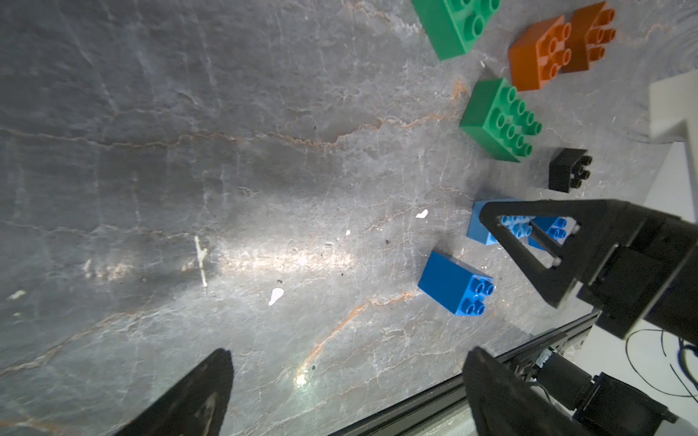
Prompt: In the tool frame, what's the up-or-down component of the offset to the black brick at (568, 170) from the tool axis?
Response: 2.0 centimetres up

Prompt: How much further along its pointing direction must the tool tip go to reach the level of the black brick at (568, 170)?
A. 17.8 centimetres
B. 26.6 centimetres
Response: A

Prompt: Compared with the jaws, is the black brick at (568, 170) on the left or the right?
A. left
B. right
Response: B

Prompt: Does aligning the hand with the orange-brown brick at (540, 53) involve moving right?
A. Yes
B. No
Response: A

Prompt: Which way, up or down in its own camera frame, should the end effector shift to point directly at the orange-brown brick at (540, 53)?
A. up
B. down
Response: A

Prompt: How far must I push the gripper forward so the fingertips line up with the orange-brown brick at (540, 53)?
A. 9.3 centimetres
B. 19.6 centimetres
C. 13.5 centimetres
D. 28.5 centimetres
Response: C

